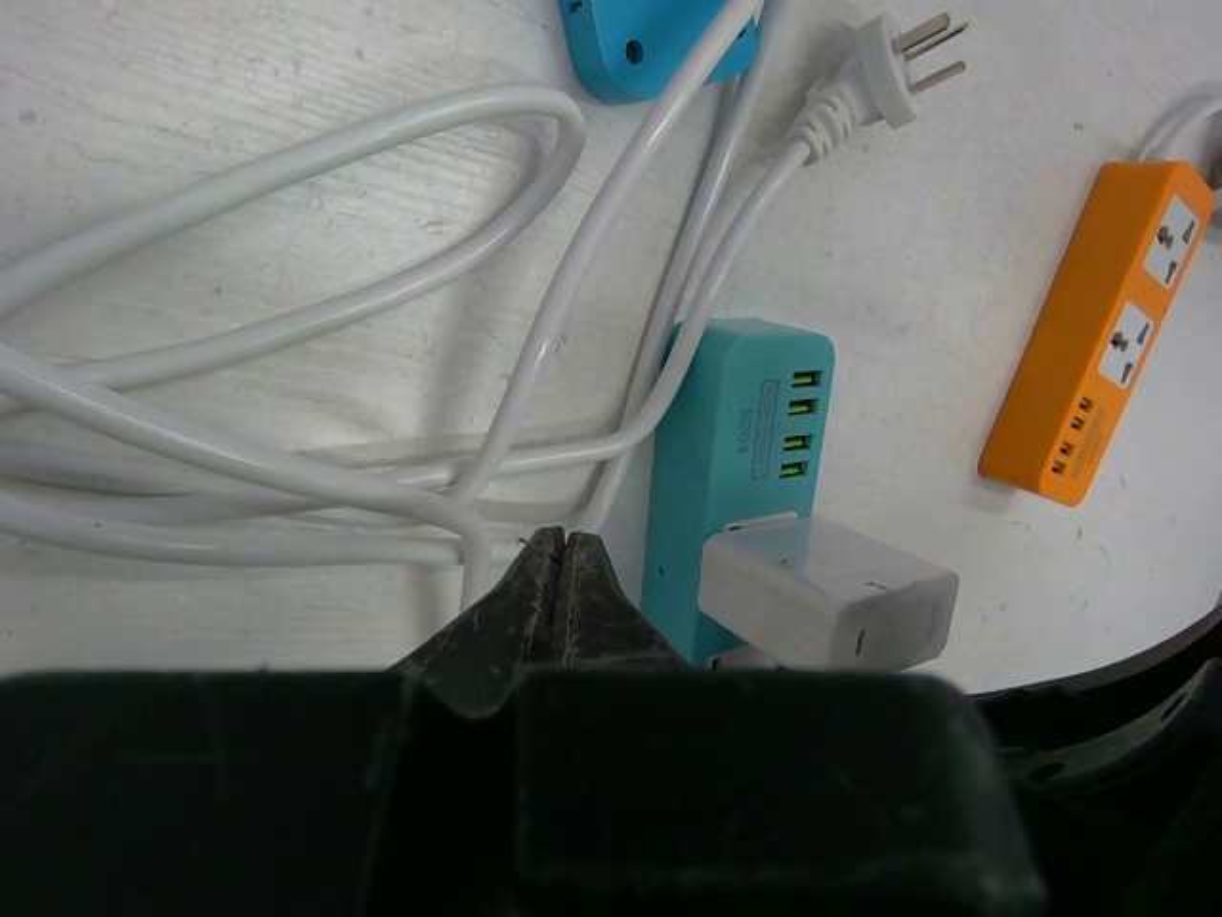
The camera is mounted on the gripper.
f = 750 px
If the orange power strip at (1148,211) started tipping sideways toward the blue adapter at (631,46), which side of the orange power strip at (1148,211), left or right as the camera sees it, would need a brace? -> Left.
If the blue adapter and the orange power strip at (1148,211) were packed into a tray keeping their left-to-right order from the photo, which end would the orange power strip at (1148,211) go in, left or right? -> Right.
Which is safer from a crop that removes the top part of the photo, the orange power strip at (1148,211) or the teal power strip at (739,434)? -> The teal power strip.
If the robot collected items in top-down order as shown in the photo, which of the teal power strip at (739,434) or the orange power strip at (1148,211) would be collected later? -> The teal power strip.
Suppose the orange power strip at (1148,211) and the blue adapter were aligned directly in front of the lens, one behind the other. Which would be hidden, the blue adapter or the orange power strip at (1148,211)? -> The orange power strip.
